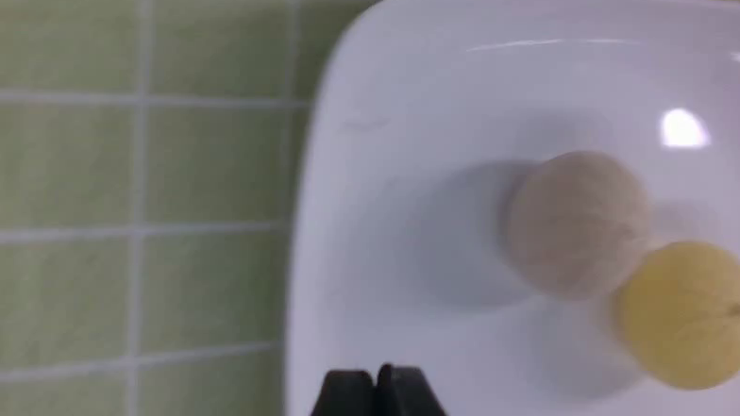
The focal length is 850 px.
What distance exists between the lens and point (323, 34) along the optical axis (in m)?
0.292

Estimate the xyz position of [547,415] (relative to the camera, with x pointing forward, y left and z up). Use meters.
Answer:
(0.327, -0.067, -0.079)

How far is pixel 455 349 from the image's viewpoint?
1.013ft

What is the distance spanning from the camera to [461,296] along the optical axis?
30.9 centimetres

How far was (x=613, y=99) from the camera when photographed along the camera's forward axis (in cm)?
33.2

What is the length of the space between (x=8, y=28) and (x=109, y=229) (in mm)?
67

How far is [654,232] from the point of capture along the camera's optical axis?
345 mm

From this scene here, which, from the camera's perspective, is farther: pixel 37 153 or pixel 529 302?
pixel 529 302

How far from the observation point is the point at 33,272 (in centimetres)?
25.5

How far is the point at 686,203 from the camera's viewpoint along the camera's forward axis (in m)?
0.351

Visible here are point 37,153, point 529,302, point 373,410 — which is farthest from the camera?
point 529,302

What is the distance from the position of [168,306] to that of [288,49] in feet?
0.309

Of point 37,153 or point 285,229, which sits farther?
point 285,229

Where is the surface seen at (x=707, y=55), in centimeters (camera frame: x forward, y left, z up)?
(34.1, -13.2, 6.0)

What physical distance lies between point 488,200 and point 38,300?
15.8 cm

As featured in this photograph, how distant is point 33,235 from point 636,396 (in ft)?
0.772

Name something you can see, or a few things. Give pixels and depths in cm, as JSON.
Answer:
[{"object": "plate", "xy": [388, 141], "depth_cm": 29.6}, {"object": "speckled bun", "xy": [578, 224], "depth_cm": 28.8}]

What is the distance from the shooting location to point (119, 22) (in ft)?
0.867
